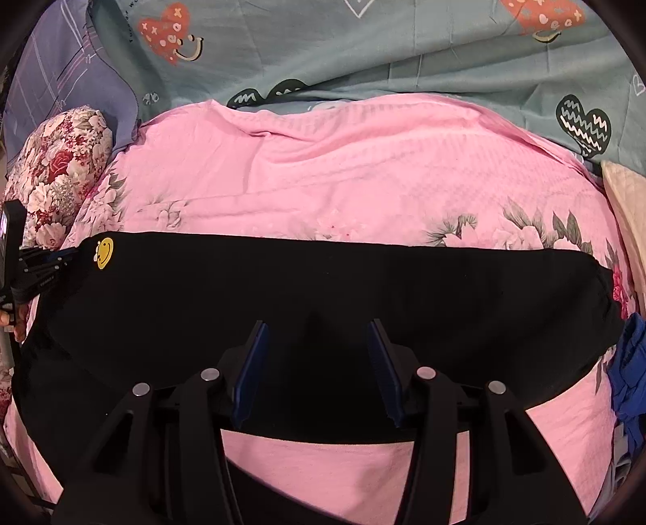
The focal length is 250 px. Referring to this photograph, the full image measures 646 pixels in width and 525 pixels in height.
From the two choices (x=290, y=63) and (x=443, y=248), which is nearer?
(x=443, y=248)

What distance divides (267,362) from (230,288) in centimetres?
6.6

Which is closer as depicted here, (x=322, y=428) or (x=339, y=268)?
(x=322, y=428)

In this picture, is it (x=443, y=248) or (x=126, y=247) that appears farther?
(x=126, y=247)

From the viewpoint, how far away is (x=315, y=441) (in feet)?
0.417

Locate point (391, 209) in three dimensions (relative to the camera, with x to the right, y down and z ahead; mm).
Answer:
(60, -47, 211)

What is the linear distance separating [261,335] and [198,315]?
96 mm

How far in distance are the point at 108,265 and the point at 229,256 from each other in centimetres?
16.7

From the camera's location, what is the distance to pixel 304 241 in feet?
0.661

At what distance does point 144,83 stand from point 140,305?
52.5 cm

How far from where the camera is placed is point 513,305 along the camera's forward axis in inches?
5.73

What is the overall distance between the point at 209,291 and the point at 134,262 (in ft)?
0.364

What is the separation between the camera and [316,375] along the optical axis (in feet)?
0.480

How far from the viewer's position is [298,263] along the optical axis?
190 millimetres

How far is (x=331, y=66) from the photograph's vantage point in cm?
26.4

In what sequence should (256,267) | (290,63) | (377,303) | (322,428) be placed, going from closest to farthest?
(322,428) → (377,303) → (256,267) → (290,63)

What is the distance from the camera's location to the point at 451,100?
233 mm

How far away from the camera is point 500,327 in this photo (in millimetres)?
140

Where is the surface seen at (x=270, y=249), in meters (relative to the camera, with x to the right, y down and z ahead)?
(-0.043, -0.011, 0.200)

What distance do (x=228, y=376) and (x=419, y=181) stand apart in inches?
8.85

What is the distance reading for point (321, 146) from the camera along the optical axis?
0.246m

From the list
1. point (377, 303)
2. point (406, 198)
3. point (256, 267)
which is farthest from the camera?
point (406, 198)

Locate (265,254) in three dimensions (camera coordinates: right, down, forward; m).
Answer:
(-0.046, -0.006, 0.197)
